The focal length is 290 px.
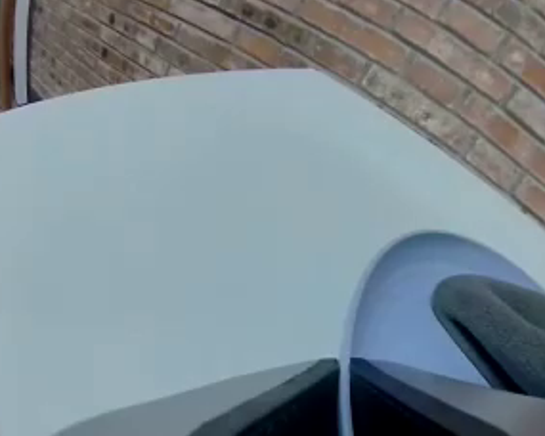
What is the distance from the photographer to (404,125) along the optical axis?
0.500 metres

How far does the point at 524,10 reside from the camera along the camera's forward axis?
0.300 meters

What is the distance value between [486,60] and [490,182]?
234mm

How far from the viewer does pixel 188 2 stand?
0.626m

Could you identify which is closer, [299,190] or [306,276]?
[306,276]

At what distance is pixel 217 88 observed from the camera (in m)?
0.300

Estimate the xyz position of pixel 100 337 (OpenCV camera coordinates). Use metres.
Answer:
(-0.070, 0.046, 0.106)

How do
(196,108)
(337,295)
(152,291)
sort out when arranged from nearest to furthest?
1. (152,291)
2. (337,295)
3. (196,108)

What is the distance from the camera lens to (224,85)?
31.5cm

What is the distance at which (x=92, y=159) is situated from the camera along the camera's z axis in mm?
170

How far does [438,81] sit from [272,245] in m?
0.475

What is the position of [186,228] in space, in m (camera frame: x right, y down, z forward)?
(-0.047, 0.006, 0.160)

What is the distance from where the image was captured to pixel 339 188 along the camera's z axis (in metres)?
0.245

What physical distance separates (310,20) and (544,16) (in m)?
0.432

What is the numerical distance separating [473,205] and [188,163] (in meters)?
0.372

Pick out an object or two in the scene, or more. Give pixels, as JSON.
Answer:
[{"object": "plate", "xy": [396, 305]}, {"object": "cloth", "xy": [519, 326]}]

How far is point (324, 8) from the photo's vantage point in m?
0.483

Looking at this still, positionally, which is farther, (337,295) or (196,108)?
(196,108)
